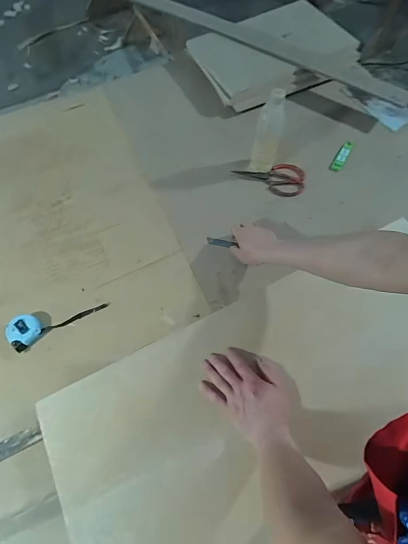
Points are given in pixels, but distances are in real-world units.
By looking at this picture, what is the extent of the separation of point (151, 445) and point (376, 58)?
1.967 m

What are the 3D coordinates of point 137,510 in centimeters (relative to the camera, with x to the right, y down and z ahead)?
(-11.3, 40.6, 56.9)

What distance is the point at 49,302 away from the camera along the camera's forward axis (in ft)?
2.451

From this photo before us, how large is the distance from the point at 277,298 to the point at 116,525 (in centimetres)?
51.2

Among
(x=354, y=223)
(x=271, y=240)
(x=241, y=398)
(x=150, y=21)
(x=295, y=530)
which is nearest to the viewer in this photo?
(x=295, y=530)

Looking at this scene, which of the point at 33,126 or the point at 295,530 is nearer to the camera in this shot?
the point at 295,530

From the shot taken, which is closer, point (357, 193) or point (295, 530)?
point (295, 530)

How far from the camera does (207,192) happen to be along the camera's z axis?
34.15 inches

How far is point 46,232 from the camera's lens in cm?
81.4

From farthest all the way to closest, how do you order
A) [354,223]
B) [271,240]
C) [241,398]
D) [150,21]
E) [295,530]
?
[150,21], [354,223], [271,240], [241,398], [295,530]

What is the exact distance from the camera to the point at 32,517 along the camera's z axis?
58.3cm

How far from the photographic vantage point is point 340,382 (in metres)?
0.617

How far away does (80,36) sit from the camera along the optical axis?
171.6cm

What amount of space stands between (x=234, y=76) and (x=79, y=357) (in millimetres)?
813

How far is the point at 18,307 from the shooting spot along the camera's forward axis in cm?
74.2

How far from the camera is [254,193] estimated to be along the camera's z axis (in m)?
0.858

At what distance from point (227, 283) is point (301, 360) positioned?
0.238 metres

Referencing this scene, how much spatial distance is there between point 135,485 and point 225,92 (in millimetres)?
954

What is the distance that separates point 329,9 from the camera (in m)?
1.580

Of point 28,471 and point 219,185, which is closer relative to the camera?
point 28,471

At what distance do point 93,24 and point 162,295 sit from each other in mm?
1649

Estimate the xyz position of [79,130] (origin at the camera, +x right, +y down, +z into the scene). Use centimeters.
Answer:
(-35.1, -39.9, 94.4)

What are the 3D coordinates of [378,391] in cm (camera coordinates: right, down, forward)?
(30.7, 21.0, 58.7)
